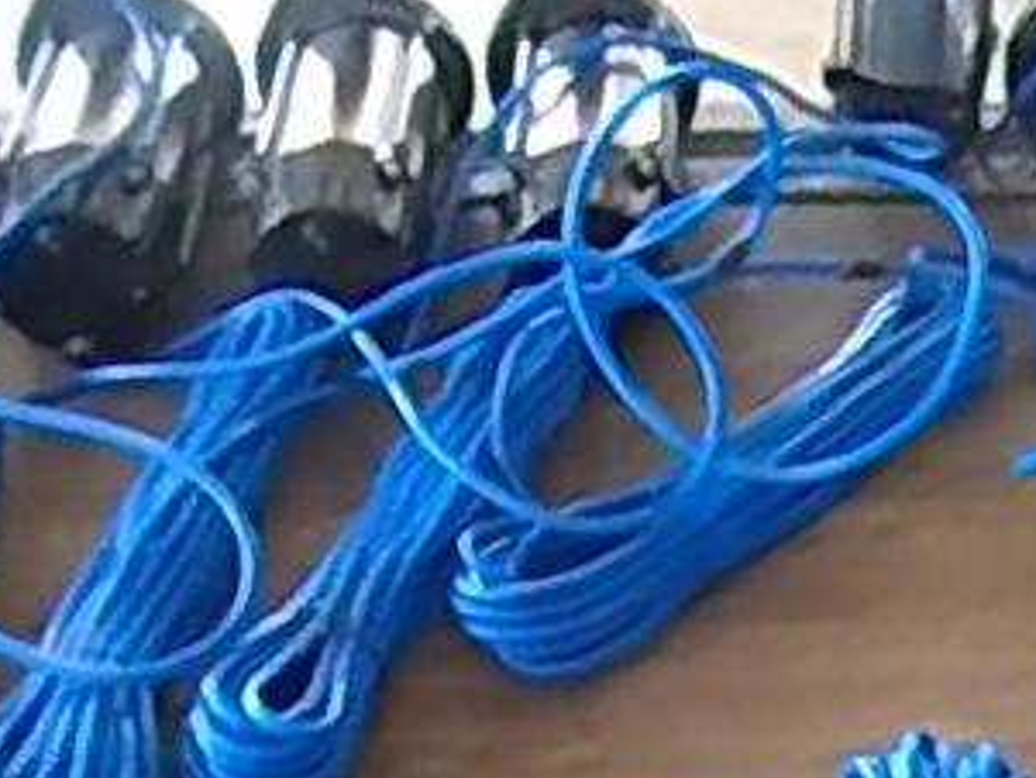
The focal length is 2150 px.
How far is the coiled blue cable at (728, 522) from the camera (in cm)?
101.3
